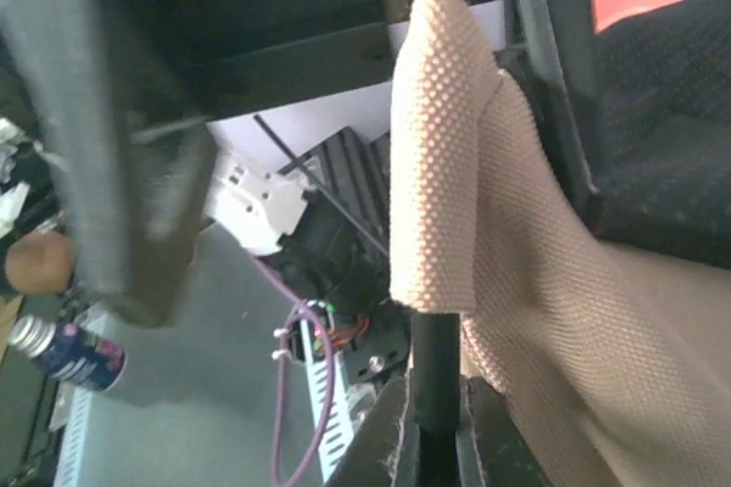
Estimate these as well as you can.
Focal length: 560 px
Question: Would a ruler show the bottle at (75, 356) as wider than 4.9 inches?
Answer: no

Question: Measure the bottle at (75, 356) for me, longest side. (in inches) Roughly is fine. Number only.
Answer: 5

